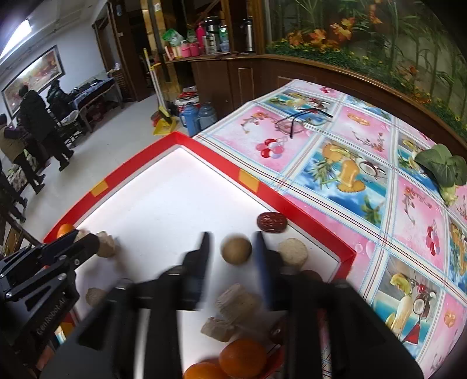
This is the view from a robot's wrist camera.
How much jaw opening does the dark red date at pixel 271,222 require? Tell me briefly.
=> Approximately 19 mm.
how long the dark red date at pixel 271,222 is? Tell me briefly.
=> close to 29 mm
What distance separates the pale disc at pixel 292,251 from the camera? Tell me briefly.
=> About 137 mm from the camera.
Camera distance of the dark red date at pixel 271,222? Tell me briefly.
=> The camera is 157 mm from the dark red date at pixel 271,222.
